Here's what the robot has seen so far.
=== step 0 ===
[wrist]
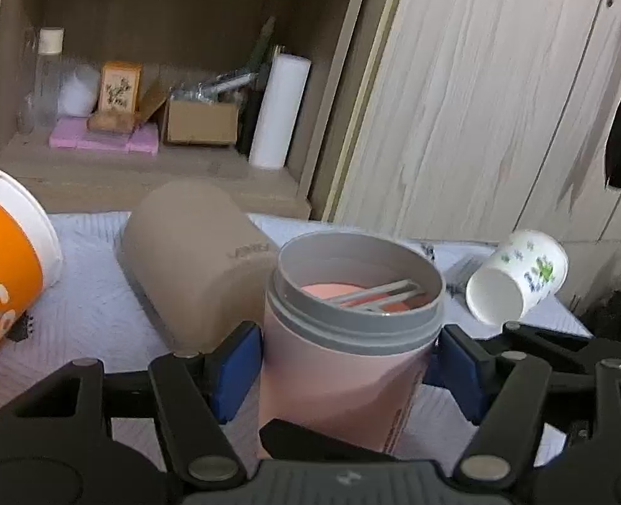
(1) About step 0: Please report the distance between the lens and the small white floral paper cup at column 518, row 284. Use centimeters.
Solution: 32.9 centimetres.
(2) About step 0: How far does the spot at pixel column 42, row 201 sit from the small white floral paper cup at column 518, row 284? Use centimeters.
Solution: 57.6 centimetres.
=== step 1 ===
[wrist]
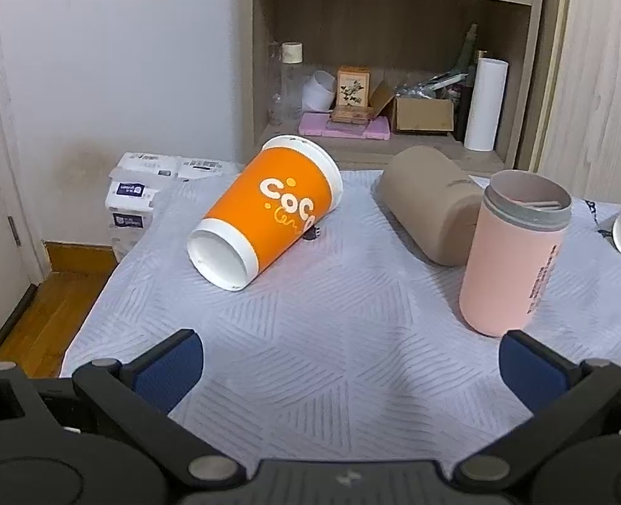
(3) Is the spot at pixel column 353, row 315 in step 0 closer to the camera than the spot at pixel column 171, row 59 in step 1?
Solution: Yes.
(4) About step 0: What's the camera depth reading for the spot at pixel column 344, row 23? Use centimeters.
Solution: 57.9 centimetres.
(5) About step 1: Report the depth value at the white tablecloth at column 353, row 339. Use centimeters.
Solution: 32.5 centimetres.
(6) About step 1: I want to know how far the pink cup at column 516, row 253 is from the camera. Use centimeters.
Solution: 27.4 centimetres.
